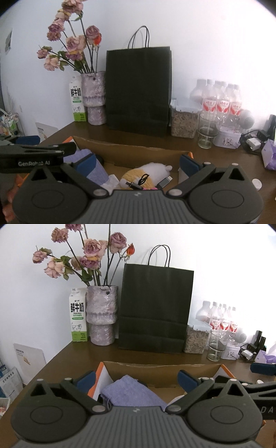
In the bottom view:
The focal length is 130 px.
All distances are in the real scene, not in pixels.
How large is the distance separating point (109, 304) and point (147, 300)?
5.51 inches

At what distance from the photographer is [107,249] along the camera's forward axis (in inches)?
13.03

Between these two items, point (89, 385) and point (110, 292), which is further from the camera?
point (110, 292)

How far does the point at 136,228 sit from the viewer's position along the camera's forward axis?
410mm

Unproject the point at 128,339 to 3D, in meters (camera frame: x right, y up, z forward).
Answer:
(-0.034, 0.001, 0.496)

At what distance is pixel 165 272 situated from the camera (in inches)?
15.67

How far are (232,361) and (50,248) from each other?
107.7 cm

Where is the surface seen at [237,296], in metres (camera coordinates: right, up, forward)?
(0.511, 0.217, 0.479)

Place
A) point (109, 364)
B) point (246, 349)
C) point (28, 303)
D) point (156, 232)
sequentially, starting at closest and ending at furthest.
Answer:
1. point (109, 364)
2. point (156, 232)
3. point (246, 349)
4. point (28, 303)

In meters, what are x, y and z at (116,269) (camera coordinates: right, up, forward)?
(-0.087, 0.296, 0.487)

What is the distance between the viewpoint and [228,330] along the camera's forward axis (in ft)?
1.657

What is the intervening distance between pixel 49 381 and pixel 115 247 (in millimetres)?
444

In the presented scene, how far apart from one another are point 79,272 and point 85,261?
128 millimetres

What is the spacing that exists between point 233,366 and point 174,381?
0.312m

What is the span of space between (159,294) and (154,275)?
0.071 meters

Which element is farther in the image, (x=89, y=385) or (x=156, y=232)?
(x=156, y=232)

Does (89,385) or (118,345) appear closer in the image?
(89,385)

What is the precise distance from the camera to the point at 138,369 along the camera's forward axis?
303 mm

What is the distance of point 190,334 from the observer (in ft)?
1.548

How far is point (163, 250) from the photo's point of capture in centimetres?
44.8

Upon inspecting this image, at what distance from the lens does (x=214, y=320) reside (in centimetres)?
49.6

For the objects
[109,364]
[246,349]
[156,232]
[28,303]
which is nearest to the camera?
[109,364]

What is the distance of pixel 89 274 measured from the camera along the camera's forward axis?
411 mm
